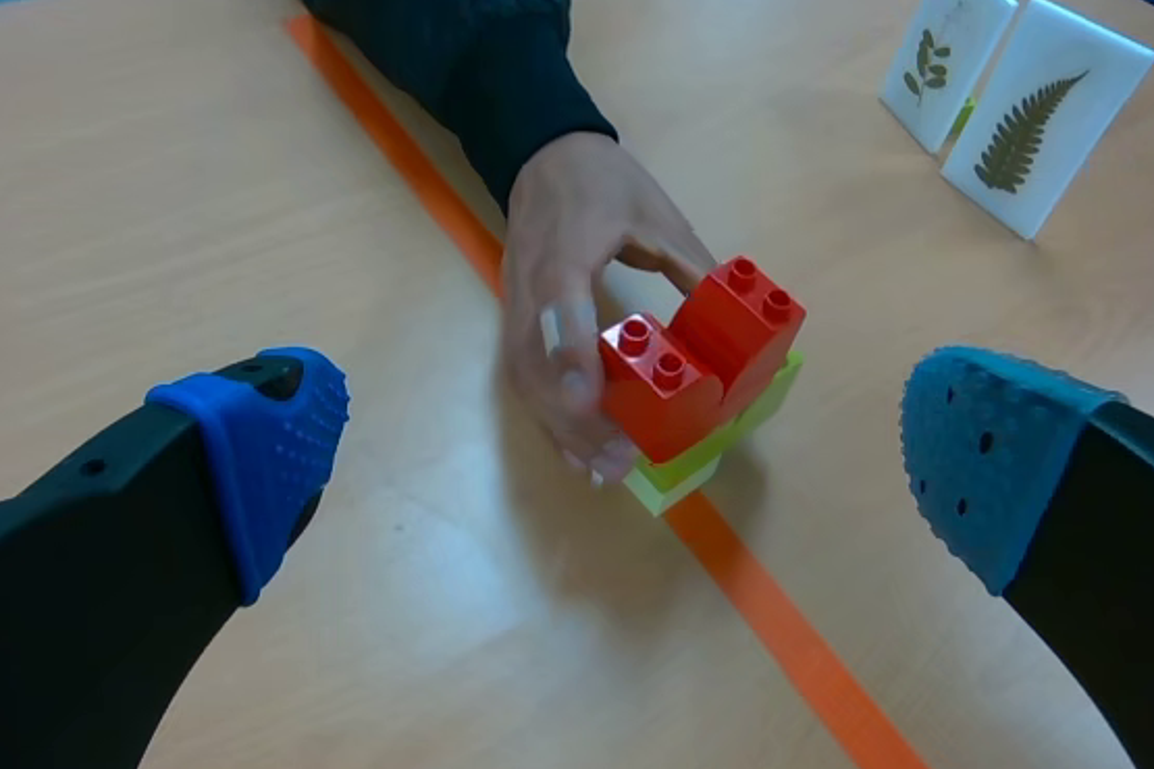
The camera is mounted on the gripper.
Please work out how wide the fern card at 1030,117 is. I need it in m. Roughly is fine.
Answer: 0.06 m
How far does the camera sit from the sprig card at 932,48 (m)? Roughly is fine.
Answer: 0.47 m
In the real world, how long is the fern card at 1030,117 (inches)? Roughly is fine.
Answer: 4 in
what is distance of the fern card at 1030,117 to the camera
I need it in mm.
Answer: 416 mm
